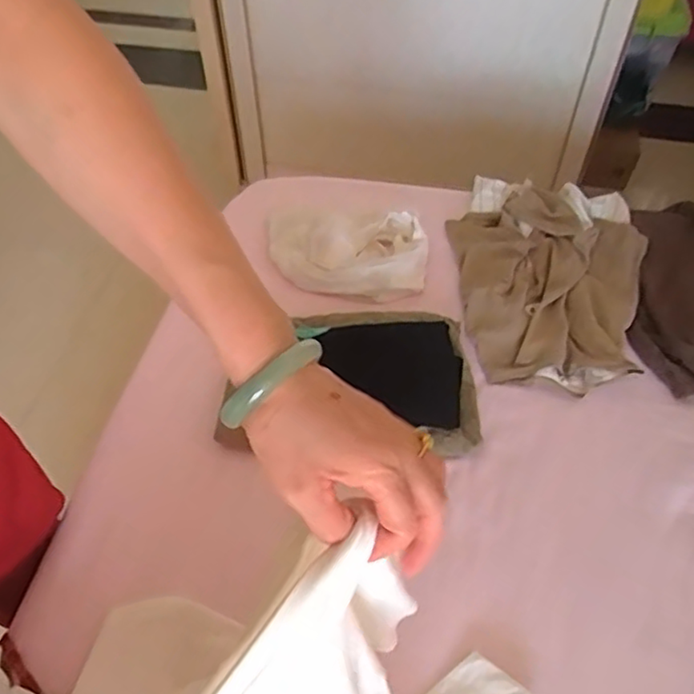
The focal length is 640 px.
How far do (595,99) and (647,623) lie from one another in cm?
96.8

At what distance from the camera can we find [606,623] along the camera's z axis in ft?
1.98

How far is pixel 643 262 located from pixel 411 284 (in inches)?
14.13

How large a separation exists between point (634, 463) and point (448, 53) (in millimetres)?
981

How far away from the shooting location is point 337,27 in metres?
1.34

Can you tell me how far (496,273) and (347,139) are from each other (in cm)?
79.3

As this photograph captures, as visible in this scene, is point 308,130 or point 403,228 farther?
point 308,130

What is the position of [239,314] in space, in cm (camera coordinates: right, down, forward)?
(-5.6, -1.7, 33.2)

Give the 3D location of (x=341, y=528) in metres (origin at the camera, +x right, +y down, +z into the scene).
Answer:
(-0.003, 0.095, 0.336)

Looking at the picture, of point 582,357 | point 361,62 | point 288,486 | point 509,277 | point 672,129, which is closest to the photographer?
point 288,486

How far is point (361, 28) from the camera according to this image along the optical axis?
1.35 m

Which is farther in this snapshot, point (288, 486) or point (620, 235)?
point (620, 235)

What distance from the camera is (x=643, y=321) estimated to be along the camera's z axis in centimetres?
82.2

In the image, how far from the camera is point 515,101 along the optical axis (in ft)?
4.44

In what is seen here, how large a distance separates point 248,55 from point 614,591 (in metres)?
1.19

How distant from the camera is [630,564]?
64.8cm

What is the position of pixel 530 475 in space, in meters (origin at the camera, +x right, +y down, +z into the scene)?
(0.204, 0.143, 0.710)

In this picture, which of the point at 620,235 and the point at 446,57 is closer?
the point at 620,235

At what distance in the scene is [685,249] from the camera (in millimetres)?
946

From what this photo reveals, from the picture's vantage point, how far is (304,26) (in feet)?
4.32

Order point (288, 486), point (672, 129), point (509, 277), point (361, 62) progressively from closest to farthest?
point (288, 486), point (509, 277), point (361, 62), point (672, 129)

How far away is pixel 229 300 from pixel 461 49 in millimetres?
1199

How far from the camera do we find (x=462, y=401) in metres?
0.76
